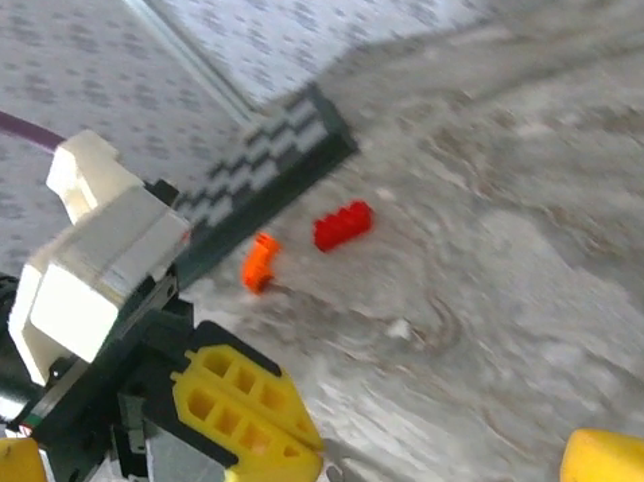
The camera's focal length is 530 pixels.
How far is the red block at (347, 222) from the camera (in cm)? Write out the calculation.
True size: about 6.7 cm
Edge pixels: (314, 239), (371, 211)
Size in the image = sqrt((371 - 314)^2 + (239 - 211)^2) = 64 px
Distance from the camera = focal length * true size / size in the image = 530 * 6.7 / 64 = 55.5 cm
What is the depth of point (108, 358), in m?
0.19
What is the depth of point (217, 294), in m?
0.67
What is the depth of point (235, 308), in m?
0.63
